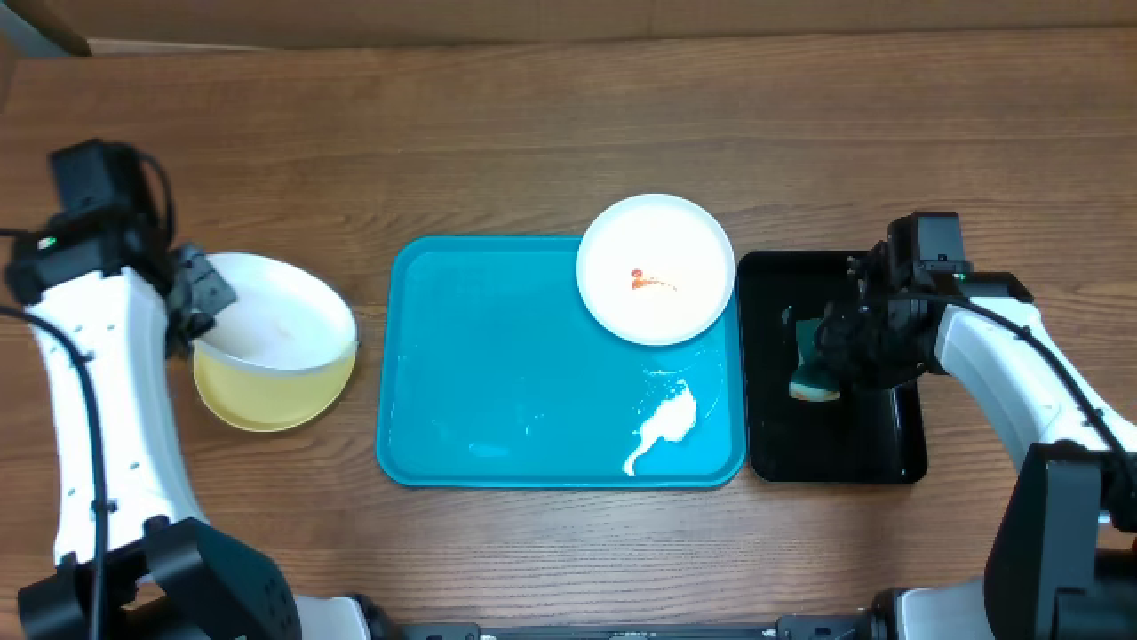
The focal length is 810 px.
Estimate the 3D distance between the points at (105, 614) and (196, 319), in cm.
29.1
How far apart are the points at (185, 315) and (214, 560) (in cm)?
29.7
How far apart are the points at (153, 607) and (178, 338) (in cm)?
27.8
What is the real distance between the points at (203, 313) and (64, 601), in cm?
33.0
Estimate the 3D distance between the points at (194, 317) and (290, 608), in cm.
29.1
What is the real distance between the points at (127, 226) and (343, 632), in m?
0.348
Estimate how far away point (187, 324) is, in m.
0.666
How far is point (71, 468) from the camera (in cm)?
43.2
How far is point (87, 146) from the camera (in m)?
0.569
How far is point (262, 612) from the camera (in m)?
0.442
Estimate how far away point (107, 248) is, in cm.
49.7
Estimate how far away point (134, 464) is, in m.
0.429
